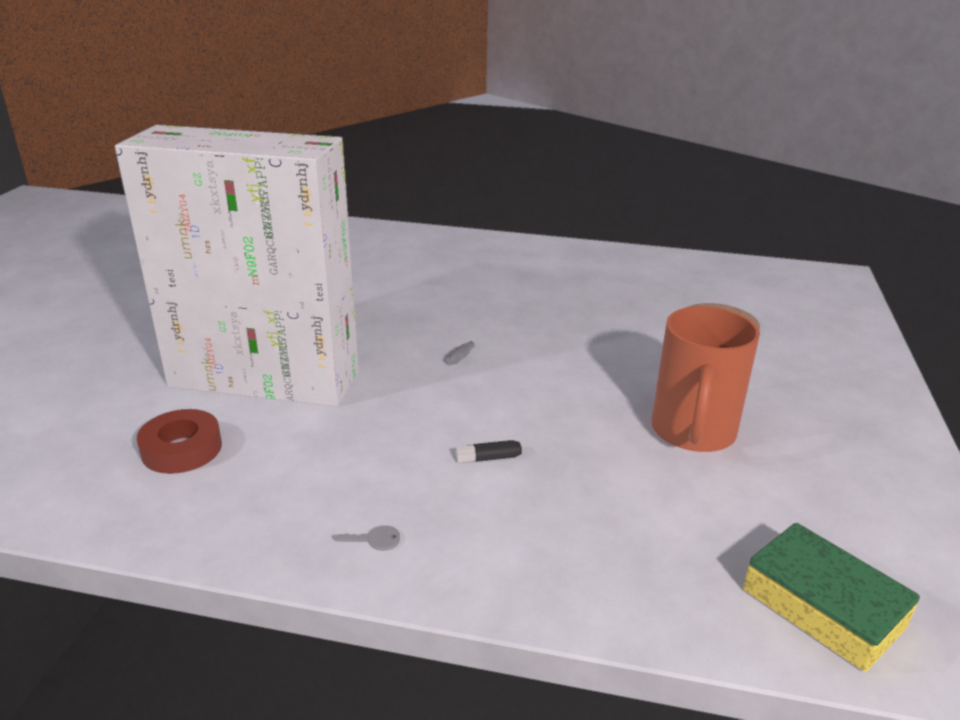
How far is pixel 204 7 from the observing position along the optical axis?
3713mm

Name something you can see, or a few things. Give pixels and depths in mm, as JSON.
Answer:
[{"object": "key", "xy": [375, 538], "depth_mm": 580}, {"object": "plug", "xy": [489, 451], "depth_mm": 658}]

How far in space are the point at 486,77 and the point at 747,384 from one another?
193.64 inches

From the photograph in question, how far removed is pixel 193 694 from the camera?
1.386 metres

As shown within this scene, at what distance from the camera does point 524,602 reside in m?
0.535

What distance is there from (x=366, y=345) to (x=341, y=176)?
0.205 metres

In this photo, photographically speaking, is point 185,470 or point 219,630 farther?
point 219,630

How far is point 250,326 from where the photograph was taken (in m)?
0.700

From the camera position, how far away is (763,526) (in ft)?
1.976

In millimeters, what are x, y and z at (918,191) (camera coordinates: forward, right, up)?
(3680, 2006, 771)

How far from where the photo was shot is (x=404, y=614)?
525 mm

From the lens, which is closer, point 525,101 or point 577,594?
point 577,594

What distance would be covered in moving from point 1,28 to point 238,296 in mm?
3237

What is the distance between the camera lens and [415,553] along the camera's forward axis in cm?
57.2

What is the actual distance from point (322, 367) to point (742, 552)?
37.6cm

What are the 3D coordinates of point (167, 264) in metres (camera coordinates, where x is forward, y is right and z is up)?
(0.682, -0.265, 0.081)

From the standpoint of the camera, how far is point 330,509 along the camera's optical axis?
2.002ft

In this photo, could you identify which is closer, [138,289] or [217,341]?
[217,341]
